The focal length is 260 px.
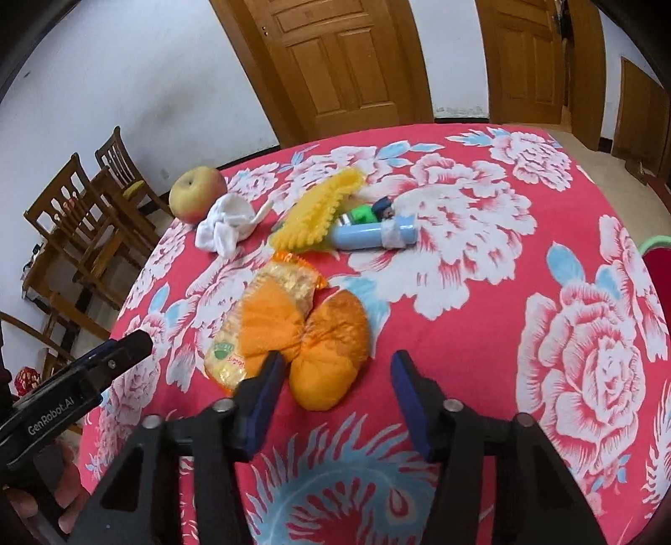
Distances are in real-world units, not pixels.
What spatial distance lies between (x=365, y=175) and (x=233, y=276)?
153 mm

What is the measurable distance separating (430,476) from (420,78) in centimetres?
157.7

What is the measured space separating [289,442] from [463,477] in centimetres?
9.7

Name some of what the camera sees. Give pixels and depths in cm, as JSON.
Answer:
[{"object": "orange peel", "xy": [323, 340], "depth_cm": 12.1}, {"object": "blue tube", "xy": [369, 235], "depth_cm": 16.3}]

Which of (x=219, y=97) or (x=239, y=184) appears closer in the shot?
(x=239, y=184)

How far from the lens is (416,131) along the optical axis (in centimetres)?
26.4

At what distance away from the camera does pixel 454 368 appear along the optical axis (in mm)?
116

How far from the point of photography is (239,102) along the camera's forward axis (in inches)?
47.36

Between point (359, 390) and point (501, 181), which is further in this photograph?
point (501, 181)

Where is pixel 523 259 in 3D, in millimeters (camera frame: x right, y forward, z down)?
(122, 135, -21)

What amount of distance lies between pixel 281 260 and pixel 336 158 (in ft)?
0.546

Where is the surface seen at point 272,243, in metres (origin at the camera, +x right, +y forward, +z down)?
(-0.048, 0.189, -0.036)

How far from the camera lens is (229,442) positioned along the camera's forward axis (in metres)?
0.064

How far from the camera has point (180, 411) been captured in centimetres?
14.3

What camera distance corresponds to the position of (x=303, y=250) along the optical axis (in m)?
0.180

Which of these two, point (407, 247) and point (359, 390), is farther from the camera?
point (407, 247)

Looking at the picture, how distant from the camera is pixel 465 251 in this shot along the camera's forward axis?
15.2 cm

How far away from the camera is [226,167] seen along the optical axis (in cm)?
164.0
